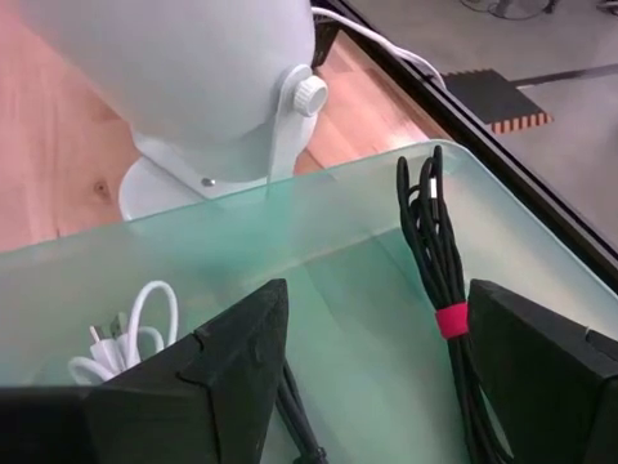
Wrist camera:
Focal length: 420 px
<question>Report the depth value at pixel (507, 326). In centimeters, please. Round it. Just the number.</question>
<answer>8</answer>
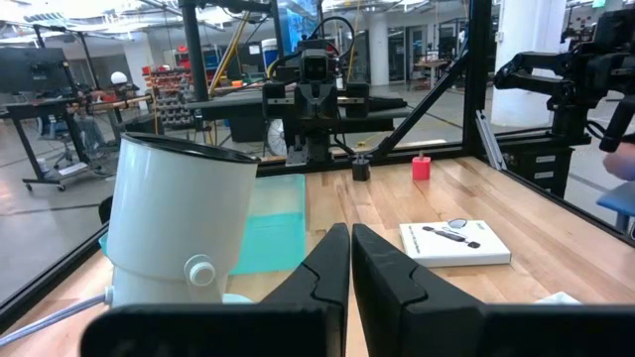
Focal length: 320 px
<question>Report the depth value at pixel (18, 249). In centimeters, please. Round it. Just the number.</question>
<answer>220</answer>
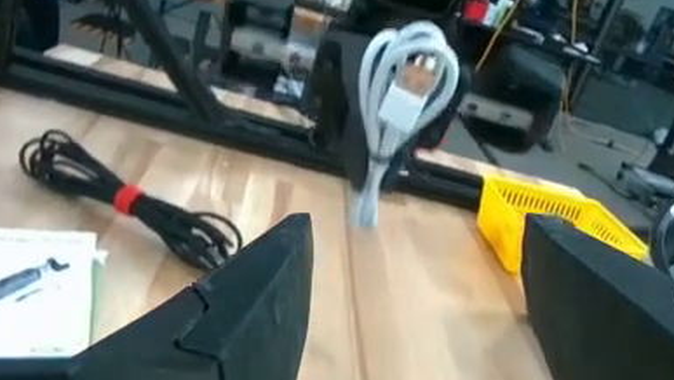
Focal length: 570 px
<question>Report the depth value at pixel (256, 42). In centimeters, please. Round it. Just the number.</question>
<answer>30</answer>
